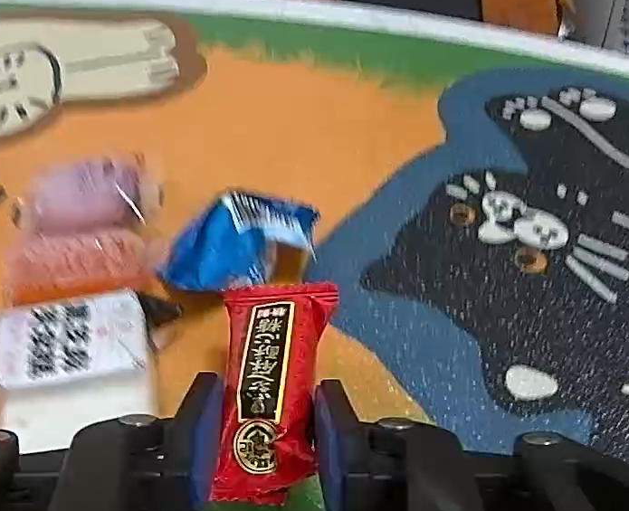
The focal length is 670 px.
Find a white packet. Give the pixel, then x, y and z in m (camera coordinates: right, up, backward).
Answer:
[76, 357], at (-0.069, -0.030, -0.189)

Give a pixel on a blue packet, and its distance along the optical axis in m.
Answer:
(234, 244), 0.226 m

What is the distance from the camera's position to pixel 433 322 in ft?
0.755

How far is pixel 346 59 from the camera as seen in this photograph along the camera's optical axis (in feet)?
1.210

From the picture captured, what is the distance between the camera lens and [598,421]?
0.196 metres

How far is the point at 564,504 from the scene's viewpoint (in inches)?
2.90

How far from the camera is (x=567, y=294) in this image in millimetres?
236

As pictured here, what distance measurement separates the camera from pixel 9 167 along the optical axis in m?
0.313

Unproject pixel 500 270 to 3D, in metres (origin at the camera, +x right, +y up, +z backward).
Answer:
(0.069, -0.006, -0.246)

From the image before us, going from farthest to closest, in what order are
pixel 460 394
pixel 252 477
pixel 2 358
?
pixel 460 394, pixel 2 358, pixel 252 477

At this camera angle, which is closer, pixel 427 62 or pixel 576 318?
pixel 576 318

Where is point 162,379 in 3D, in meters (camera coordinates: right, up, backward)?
(-0.050, -0.041, -0.218)

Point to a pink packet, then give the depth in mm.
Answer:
(90, 190), 255 mm

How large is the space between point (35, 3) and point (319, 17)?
9.58 inches

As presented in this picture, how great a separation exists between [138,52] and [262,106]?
11.1 centimetres

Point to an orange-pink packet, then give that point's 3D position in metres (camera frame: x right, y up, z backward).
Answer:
[76, 258], at (-0.084, -0.001, -0.230)

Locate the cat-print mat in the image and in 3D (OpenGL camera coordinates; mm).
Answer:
(565, 194), at (107, 25, -275)

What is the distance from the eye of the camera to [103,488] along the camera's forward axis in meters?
0.076

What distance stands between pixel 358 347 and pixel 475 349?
0.039m

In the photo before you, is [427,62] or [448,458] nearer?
[448,458]

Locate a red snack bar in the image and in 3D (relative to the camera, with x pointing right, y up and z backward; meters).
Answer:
(271, 384), at (-0.008, -0.026, -0.133)

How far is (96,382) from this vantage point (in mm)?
189
